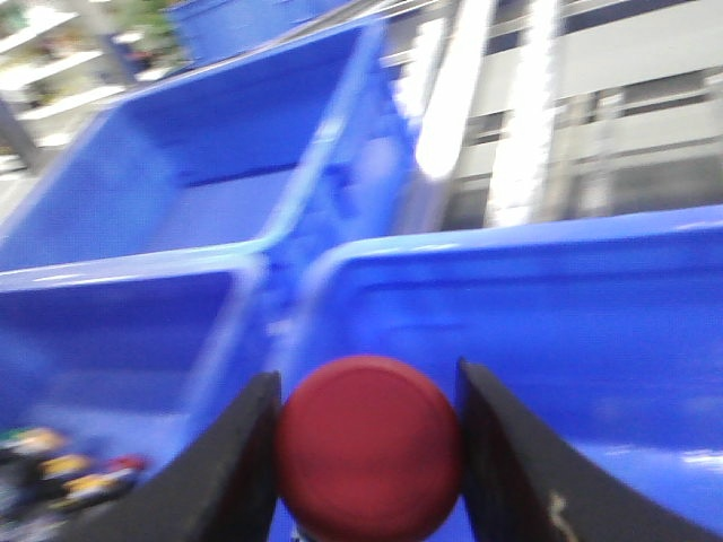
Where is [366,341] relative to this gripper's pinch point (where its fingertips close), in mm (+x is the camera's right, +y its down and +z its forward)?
(0, 26, 272)

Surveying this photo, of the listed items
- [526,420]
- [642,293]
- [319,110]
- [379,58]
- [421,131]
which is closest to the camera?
[526,420]

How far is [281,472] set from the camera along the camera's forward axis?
3.88 inches

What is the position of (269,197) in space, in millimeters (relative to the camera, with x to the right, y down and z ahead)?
(-129, -83, 742)

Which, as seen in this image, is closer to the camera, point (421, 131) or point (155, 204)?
point (421, 131)

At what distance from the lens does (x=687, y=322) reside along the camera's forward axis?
31.5 centimetres

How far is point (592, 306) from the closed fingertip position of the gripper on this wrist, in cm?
24.6

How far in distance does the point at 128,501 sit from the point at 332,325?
0.931ft

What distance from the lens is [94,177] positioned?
73.1 cm

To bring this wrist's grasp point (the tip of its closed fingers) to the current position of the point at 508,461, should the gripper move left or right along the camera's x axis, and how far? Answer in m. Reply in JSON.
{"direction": "right", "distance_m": 0.020}

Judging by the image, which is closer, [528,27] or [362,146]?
[362,146]

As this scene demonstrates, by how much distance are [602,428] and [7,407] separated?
61.0cm

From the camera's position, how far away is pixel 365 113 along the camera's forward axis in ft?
1.73

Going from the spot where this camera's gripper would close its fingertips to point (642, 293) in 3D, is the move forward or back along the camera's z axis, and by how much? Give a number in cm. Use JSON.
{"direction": "forward", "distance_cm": 18.8}

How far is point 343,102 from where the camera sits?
494 millimetres

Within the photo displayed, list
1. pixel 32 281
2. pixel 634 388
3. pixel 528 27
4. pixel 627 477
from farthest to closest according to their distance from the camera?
pixel 528 27 → pixel 32 281 → pixel 634 388 → pixel 627 477

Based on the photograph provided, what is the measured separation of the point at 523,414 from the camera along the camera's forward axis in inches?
3.61

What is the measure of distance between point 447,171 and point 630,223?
33.8 cm

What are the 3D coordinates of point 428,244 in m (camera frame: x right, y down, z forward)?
(0.037, -0.009, 0.327)

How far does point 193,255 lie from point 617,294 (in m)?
0.30

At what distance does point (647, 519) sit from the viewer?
0.06 m

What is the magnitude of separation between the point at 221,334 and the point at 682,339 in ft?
0.91

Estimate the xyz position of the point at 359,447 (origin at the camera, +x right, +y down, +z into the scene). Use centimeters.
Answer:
(-0.1, 3.3, 9.7)

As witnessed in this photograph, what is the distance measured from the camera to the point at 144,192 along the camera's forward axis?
79.9 centimetres

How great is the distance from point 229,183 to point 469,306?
552 mm

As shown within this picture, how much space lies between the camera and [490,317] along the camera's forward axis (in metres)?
0.36

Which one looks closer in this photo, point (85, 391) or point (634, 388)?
point (634, 388)
